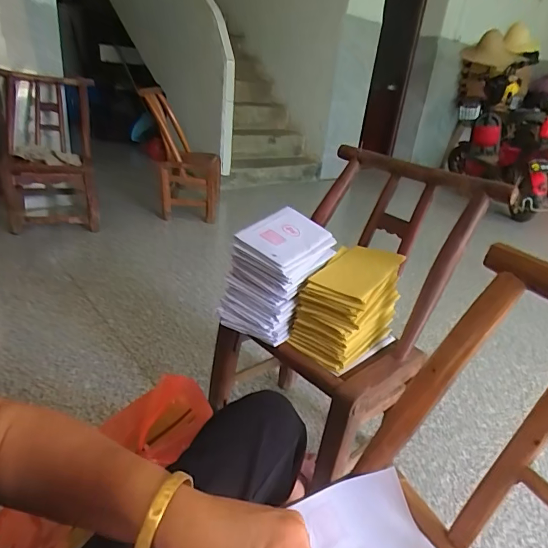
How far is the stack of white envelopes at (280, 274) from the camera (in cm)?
90.1
